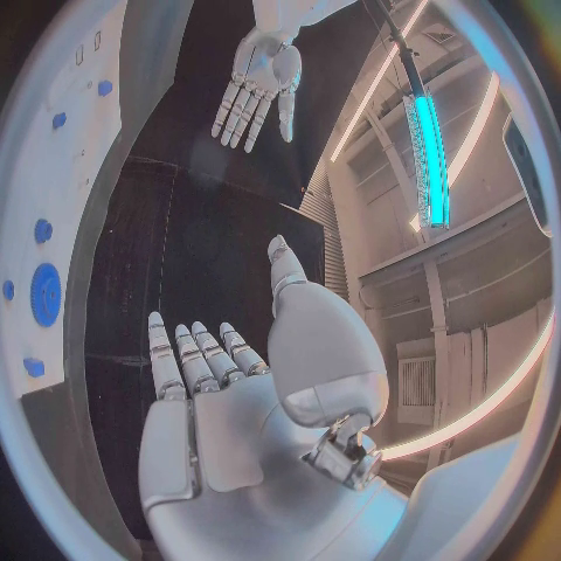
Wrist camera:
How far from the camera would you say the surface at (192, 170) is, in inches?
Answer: The camera is 29.0 in from the surface at (192, 170).
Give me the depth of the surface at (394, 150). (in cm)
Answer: Roughly 149.2 cm.
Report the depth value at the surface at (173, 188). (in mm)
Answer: 673 mm from the camera.
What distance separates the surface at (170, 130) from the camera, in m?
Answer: 0.583 m or so.
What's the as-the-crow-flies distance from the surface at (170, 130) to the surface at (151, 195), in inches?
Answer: Roughly 12.1 in in a straight line.
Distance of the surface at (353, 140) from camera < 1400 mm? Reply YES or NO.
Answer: NO
